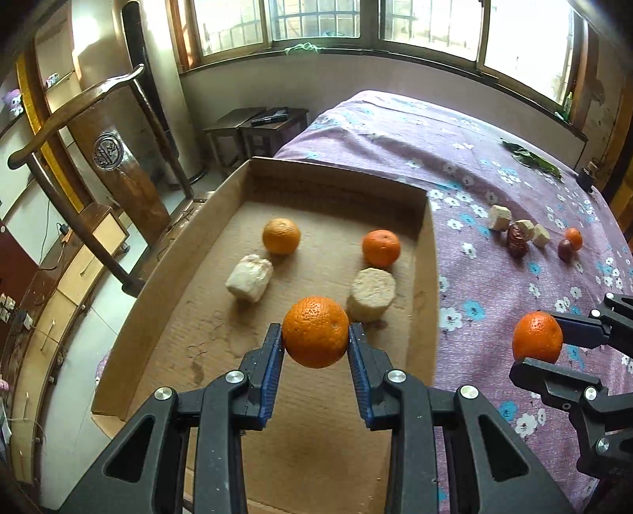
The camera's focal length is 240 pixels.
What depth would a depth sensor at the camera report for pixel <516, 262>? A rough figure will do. 8 in
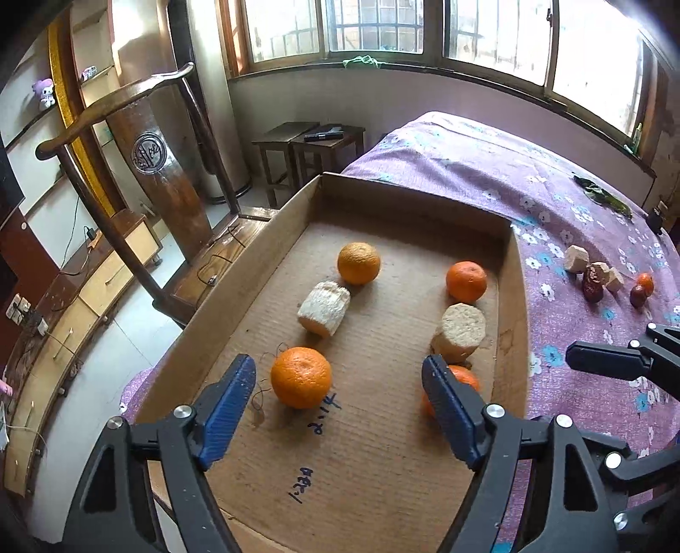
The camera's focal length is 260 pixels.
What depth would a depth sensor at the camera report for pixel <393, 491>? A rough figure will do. 4 in
